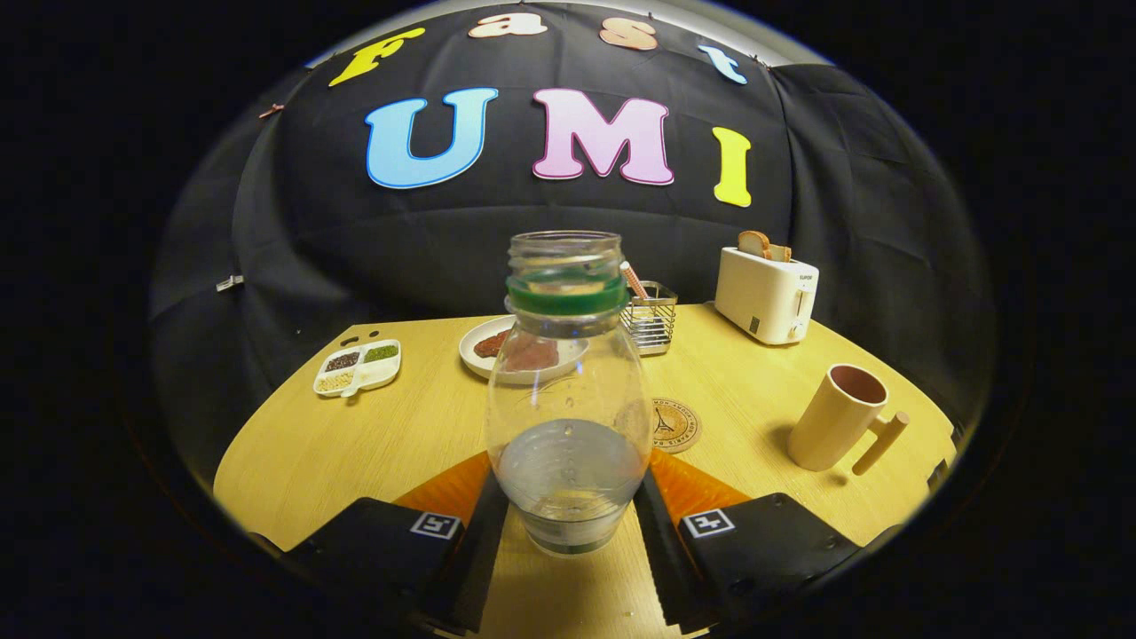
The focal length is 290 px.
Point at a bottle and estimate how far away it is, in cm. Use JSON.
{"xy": [565, 414], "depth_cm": 7.9}
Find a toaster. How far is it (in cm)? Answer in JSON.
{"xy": [767, 289], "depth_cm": 43.1}
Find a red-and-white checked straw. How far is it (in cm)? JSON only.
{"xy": [641, 289], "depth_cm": 36.3}
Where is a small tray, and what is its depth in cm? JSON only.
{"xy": [365, 375], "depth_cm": 33.2}
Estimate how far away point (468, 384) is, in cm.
35.9
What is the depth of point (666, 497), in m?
0.09
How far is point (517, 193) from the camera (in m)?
0.54
